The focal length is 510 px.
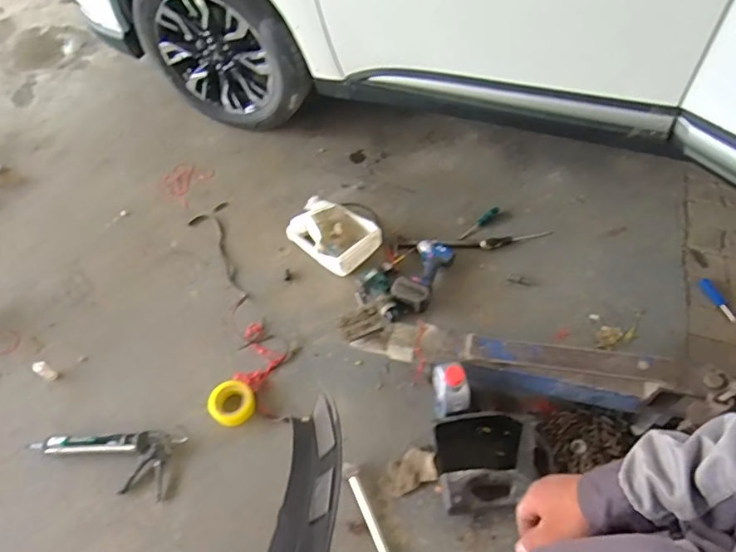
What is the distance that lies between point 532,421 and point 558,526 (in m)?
0.877

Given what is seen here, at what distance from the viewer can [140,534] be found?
1.270 m

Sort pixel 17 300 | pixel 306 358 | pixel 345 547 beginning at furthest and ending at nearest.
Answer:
pixel 17 300 → pixel 306 358 → pixel 345 547

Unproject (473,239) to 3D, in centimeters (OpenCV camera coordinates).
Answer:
(36.2, -12.6, 175.2)

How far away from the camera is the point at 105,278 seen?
1745 mm

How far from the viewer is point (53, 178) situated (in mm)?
2051

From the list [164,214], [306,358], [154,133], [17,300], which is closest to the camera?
[306,358]

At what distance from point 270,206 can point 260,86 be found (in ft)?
1.602

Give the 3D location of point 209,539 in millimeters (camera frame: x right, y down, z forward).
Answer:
(-395, 657, 1279)

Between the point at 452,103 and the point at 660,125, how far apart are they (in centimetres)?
61.7

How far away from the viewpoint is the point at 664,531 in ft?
1.506

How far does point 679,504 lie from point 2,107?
287.2 centimetres

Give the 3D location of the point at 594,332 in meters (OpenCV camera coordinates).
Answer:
(0.685, 0.172, 1.548)

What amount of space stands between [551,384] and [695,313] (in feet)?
1.891

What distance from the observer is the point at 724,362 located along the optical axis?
1510mm

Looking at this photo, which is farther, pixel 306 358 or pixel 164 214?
pixel 164 214

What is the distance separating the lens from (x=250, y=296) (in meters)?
1.668

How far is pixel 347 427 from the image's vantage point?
1440mm

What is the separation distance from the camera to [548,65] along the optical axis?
159.9 cm

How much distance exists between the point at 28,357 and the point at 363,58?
4.679 feet

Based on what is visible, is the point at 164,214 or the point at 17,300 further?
the point at 164,214

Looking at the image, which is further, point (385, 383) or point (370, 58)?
point (370, 58)

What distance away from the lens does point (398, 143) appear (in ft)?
6.790
